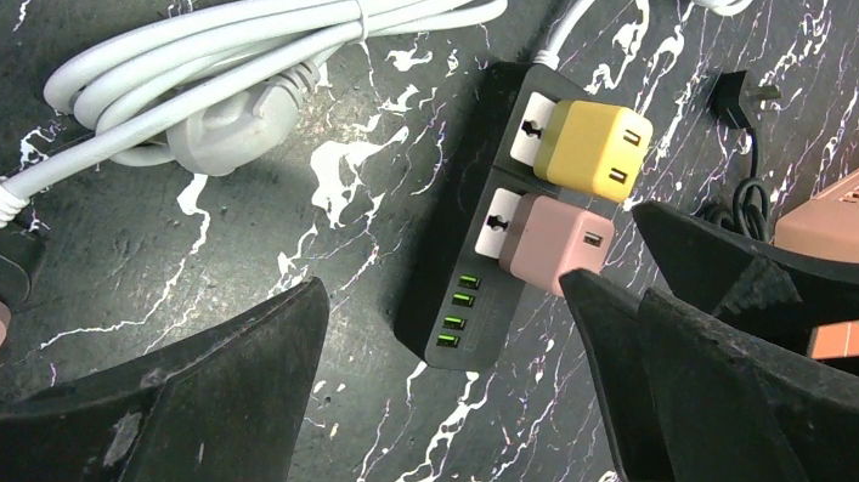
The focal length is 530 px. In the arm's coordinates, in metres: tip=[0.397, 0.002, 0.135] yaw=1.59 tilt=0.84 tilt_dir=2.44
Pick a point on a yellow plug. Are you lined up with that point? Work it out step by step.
Yellow plug: pixel (597, 134)
Spot straight below the gripper: (329, 208)
Gap right in the image ≈ 0.098 m
Gap up in the image ≈ 0.033 m
Image right, in the arm's axes = (cos(yaw), sin(yaw)) = (cos(1.59), sin(1.59)) = (-0.019, 1.000)
Image up, in the arm's axes = (-sin(yaw), cos(yaw)) = (-1.000, -0.019)
Move = gap right * image right + gap up * image up = 0.098 * (-0.019, 1.000) + 0.033 * (-1.000, -0.019) = (-0.035, 0.097) m
New position = tip + move = (0.397, 0.002) + (-0.035, 0.097) = (0.362, 0.099) m
Length of the move = sqrt((-0.035)^2 + 0.097^2) = 0.103 m
Lined up (within 0.02 m)? 0.103 >= 0.02, so no
